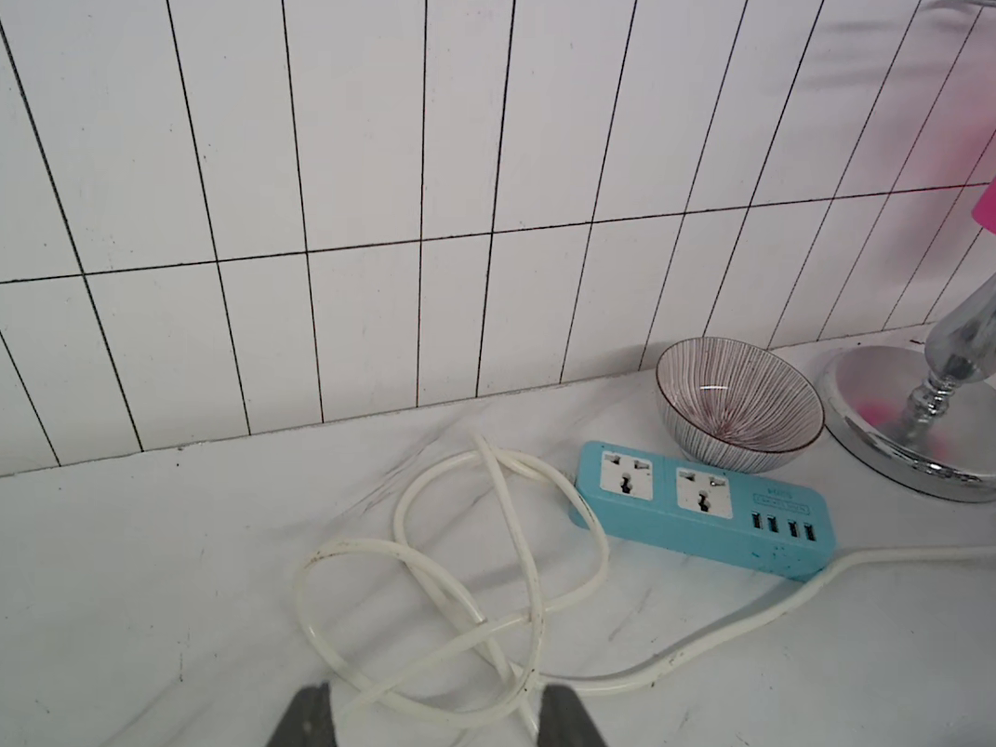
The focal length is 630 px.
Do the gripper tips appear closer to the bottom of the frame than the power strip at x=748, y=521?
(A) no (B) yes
(B)

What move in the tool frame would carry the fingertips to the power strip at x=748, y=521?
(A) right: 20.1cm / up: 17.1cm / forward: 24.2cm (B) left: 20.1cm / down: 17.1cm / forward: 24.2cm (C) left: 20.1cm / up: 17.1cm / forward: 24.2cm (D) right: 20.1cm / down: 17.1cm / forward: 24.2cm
(D)

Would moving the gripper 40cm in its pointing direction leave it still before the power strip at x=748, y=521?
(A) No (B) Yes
(A)

